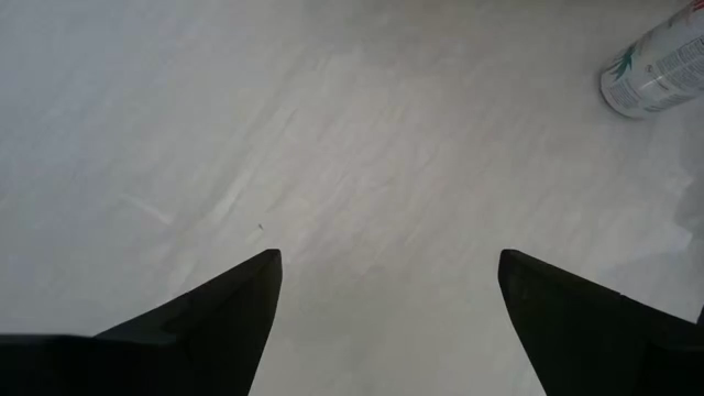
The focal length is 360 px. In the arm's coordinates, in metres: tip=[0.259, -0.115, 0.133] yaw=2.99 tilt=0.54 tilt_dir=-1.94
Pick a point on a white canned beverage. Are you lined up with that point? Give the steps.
White canned beverage: pixel (653, 75)
Spot straight below the gripper: (343, 265)
Error right in the image ≈ 0.203 m
Error up in the image ≈ 0.125 m
Image right, in the arm's axes = (cos(yaw), sin(yaw)) = (cos(2.99), sin(2.99)) = (-0.989, 0.151)
Image up, in the arm's axes = (-sin(yaw), cos(yaw)) = (-0.151, -0.989)
Move = error right × image right + error up × image up = 0.203 × (-0.989, 0.151) + 0.125 × (-0.151, -0.989) = (-0.220, -0.093) m
New position = tip + move = (0.259, -0.115) + (-0.220, -0.093) = (0.039, -0.208) m
Distance to move = √((-0.220)² + (-0.093)²) = 0.239 m
Lined up (within 0.02 m)? 0.239 ≥ 0.02, so no
